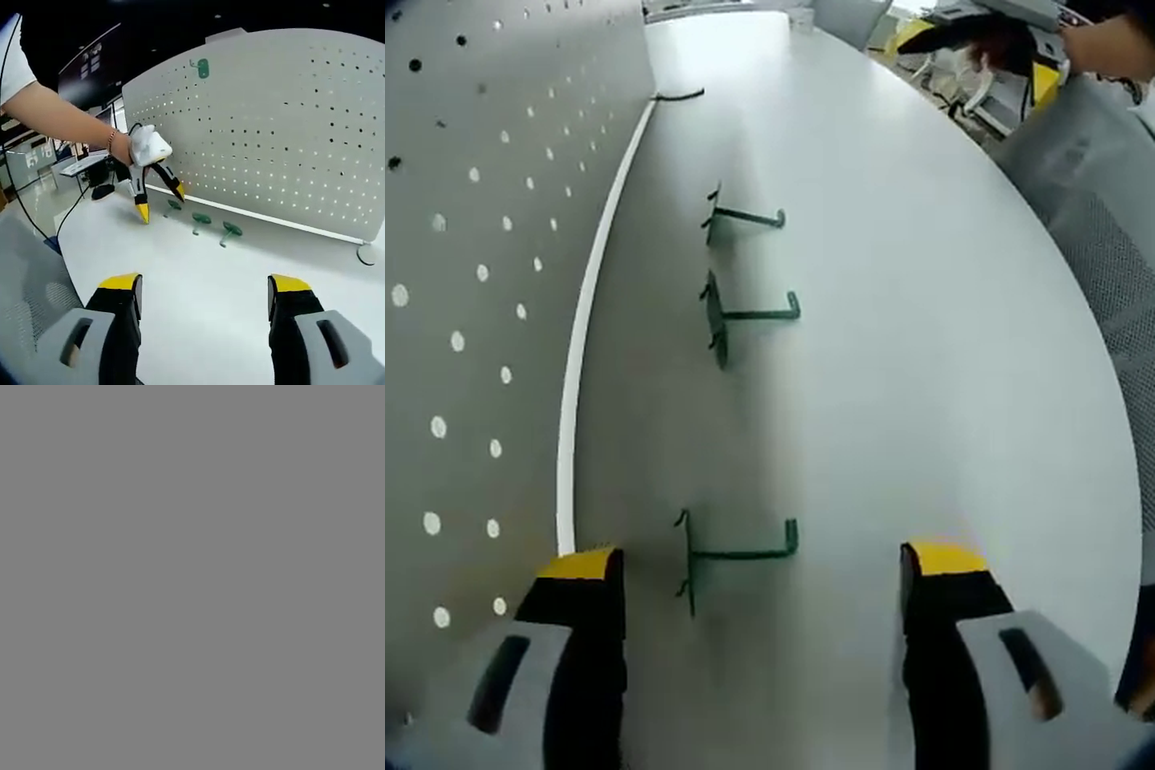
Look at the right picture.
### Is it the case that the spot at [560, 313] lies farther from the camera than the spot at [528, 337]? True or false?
true

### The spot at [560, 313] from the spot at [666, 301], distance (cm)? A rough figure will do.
5

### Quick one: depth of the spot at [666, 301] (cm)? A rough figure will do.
16

